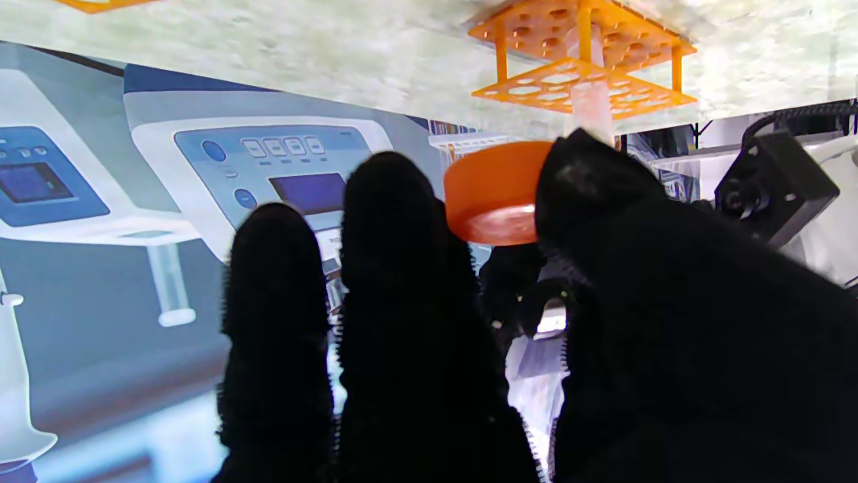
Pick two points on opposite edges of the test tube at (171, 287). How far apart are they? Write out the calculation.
Actual size ≈ 9.7 cm
Opposite edges: (165, 245), (178, 325)
Apparent size = √((178 - 165)² + (325 - 245)²) = 81 px
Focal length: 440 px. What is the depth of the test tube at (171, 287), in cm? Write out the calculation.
Distance from the camera = focal length · actual size / apparent size = 440 · 9.7 / 81 = 52.7 cm
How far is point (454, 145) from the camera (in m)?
1.000
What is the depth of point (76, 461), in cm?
45.0
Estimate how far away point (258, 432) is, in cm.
9.4
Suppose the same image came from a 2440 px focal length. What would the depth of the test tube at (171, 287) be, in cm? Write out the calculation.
Distance from the camera = focal length · actual size / apparent size = 2440 · 9.7 / 81 = 292.2 cm
